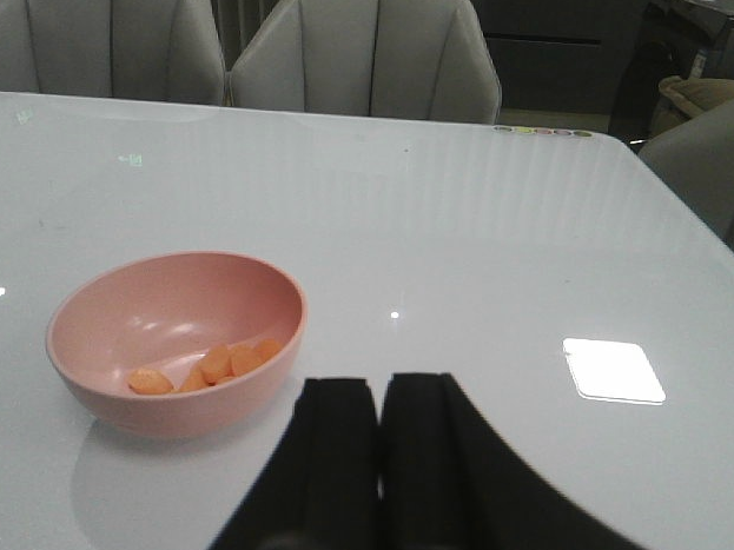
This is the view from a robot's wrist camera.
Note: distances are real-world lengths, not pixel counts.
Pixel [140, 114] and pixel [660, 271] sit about 67.3 cm from each other.
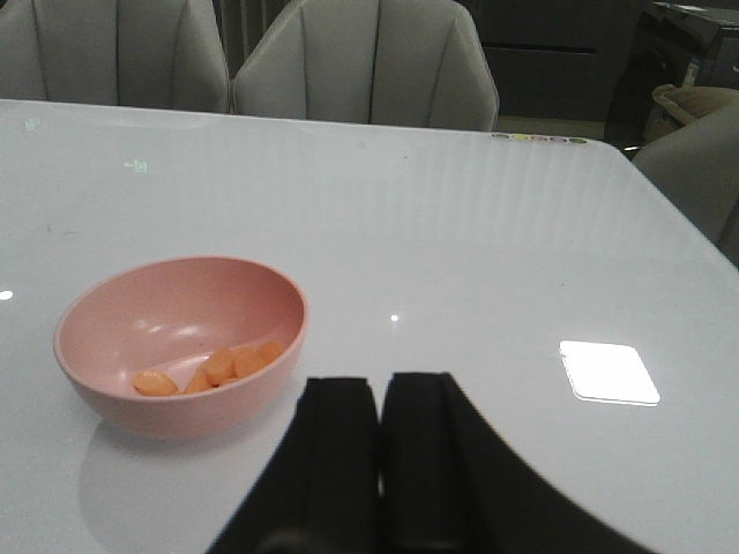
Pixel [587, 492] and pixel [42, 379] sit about 32.9 cm from each other.
